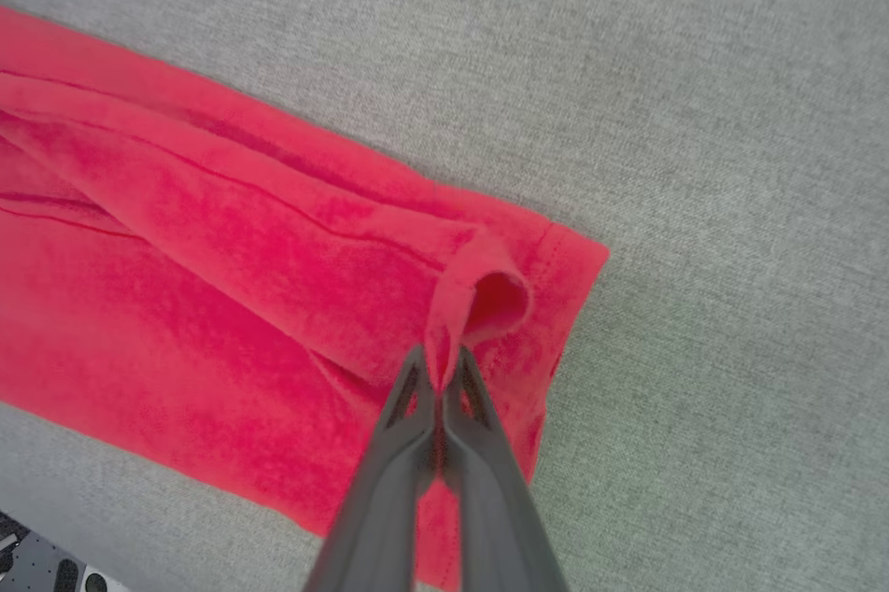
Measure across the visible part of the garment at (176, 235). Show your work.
Actual size ~ 12.8 cm
Edge pixels: (95, 436), (235, 92)
Size in the image = sqrt((235 - 95)**2 + (436 - 92)**2) = 371 px
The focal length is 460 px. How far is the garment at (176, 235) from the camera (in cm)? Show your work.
Depth = focal length * actual size / size in the image = 460 * 12.8 / 371 = 15.9 cm
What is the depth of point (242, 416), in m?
0.148
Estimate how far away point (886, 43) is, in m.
0.134
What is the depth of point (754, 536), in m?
0.134
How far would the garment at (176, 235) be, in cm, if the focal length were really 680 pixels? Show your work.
Depth = focal length * actual size / size in the image = 680 * 12.8 / 371 = 23.5 cm
